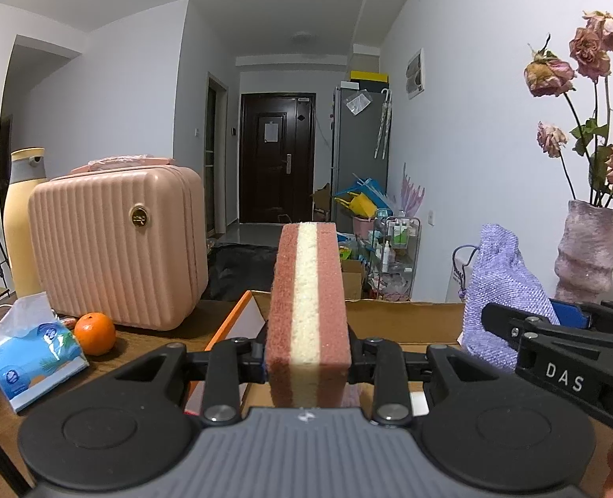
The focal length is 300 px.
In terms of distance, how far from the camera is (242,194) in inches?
185.96

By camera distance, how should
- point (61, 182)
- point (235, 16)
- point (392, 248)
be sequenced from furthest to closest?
point (235, 16) > point (392, 248) > point (61, 182)

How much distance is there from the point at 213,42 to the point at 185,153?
1553 mm

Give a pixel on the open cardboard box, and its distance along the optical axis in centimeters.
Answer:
(404, 320), 38.7 centimeters

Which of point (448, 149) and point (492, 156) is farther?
point (448, 149)

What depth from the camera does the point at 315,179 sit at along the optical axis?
4639mm

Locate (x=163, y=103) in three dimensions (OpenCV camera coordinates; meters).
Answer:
(-1.296, -1.321, 2.228)

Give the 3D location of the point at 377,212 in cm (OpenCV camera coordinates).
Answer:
(54.8, -28.1, 223.4)

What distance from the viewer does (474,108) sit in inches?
44.11

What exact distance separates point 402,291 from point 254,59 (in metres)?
3.970

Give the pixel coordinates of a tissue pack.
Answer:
(32, 354)

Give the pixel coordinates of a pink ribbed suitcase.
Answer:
(115, 247)

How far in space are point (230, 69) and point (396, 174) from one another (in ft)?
9.654

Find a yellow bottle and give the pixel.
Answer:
(22,223)

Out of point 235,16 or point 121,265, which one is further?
point 235,16

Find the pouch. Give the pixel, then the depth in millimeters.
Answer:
(503, 303), 159 millimeters

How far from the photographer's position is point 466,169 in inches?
49.49

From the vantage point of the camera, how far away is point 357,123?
271.5cm

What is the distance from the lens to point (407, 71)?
193.3cm

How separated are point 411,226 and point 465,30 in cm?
128.6

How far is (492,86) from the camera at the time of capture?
3.061ft

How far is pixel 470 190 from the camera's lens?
1.231 metres
